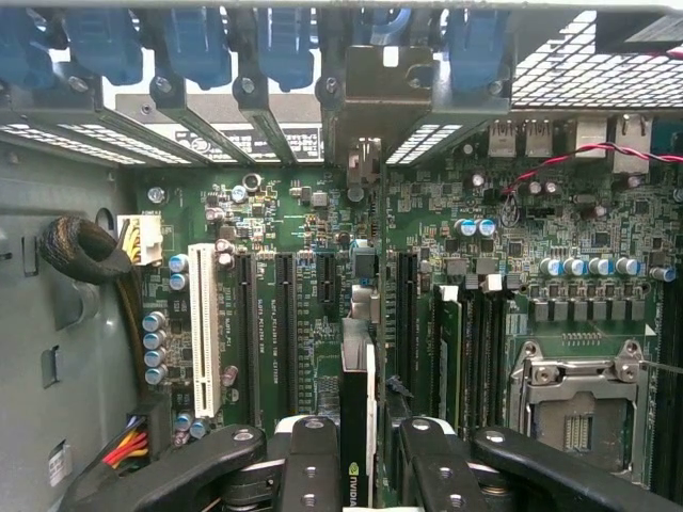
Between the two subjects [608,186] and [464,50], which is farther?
[608,186]

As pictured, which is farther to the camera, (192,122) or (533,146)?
(533,146)

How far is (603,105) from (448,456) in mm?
161

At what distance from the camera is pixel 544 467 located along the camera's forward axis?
0.284 ft

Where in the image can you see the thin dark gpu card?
(359, 372)

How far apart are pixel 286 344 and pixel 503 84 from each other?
15.9 centimetres

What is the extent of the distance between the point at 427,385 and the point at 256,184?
137 mm

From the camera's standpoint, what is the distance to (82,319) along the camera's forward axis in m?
0.176

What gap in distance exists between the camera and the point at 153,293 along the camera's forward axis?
0.215 m

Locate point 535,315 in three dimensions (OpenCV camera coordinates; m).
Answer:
(0.101, 0.028, 0.217)

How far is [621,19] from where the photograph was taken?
7.7 centimetres

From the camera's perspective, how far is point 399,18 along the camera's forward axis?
0.306ft

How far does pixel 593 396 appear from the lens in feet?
0.729

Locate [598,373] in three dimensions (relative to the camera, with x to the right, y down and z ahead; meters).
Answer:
(0.138, 0.061, 0.223)

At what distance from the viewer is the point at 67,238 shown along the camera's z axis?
150mm

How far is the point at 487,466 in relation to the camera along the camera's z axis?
94 millimetres

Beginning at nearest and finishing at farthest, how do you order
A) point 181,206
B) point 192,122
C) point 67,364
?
point 192,122, point 67,364, point 181,206

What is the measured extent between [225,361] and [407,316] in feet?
0.319
